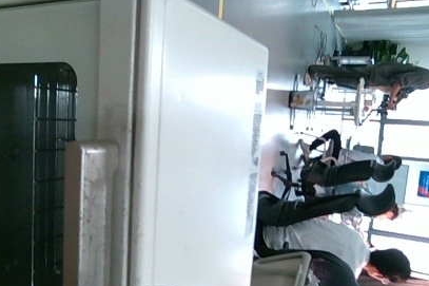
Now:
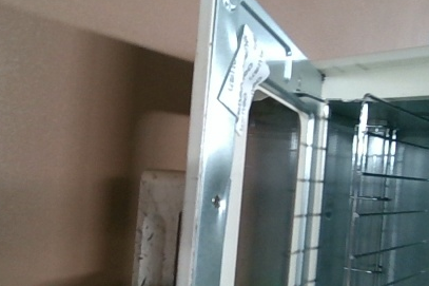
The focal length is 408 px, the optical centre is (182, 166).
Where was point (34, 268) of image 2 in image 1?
out of view
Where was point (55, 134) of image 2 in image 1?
out of view
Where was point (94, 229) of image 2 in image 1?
out of view
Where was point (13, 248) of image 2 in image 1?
out of view
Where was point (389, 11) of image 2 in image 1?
out of view
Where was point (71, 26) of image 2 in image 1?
out of view
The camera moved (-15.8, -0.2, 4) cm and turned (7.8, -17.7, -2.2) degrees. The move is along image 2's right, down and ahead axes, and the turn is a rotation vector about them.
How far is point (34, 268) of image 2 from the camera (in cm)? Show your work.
In image 1: out of view, so can't triangulate
Depth ≈ 18.6 cm
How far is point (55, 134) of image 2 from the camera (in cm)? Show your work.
In image 1: out of view, so can't triangulate
Depth ≈ 19.1 cm
